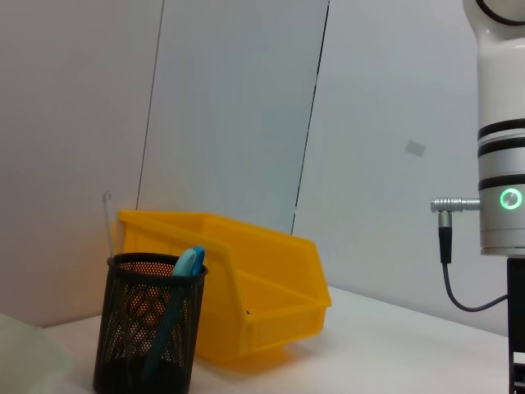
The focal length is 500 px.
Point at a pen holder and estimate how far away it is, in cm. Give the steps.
Pixel: (152, 305)
Endpoints: (102, 320), (196, 331)
Size in pixels = √((196 − 102)² + (331 − 320)²) = 95 px
True size ≈ 7.5 cm
Depth = focal length × true size / size in pixels = 500 × 7.5 / 95 = 39.5 cm
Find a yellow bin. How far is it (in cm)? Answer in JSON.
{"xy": [267, 300], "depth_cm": 58.9}
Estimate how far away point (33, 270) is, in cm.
50.1
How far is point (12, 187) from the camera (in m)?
0.469
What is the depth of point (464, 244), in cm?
79.8
